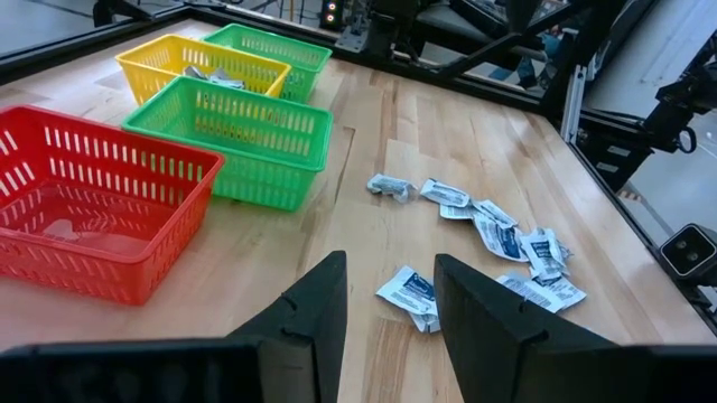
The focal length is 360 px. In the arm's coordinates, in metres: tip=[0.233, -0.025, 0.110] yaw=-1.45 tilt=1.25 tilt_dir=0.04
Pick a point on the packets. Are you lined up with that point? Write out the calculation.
Packets: at (504, 234)
Spot straight below the gripper: below the image
Offset right in the image ≈ 0.167 m
Offset up in the image ≈ 0.191 m
Image right, in the arm's axes = (cos(yaw), sin(yaw)) = (cos(-1.45), sin(-1.45)) = (0.121, -0.993)
Image up, in the arm's axes = (-sin(yaw), cos(yaw)) = (0.993, 0.121)
Move = offset right × image right + offset up × image up = 0.167 × (0.121, -0.993) + 0.191 × (0.993, 0.121) = (0.210, -0.143) m
Target = tip + move = (0.233, -0.025) + (0.210, -0.143) = (0.443, -0.168) m
Distance to move = √(0.210² + (-0.143)²) = 0.254 m
Lined up (within 0.02 m)? 0.254 ≥ 0.02, so no
